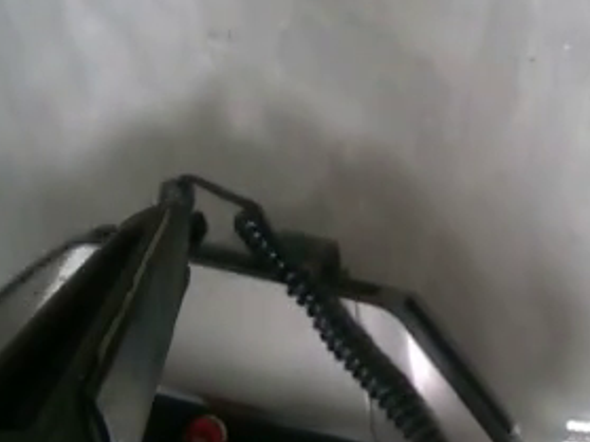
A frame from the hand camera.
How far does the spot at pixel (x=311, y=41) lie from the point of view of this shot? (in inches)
27.3in
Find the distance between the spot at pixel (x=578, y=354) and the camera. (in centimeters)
63.7cm
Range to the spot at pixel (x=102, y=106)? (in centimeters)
76.8cm
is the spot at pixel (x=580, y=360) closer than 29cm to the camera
no
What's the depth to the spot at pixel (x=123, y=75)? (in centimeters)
75.9cm
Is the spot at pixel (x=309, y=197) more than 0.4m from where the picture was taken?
yes
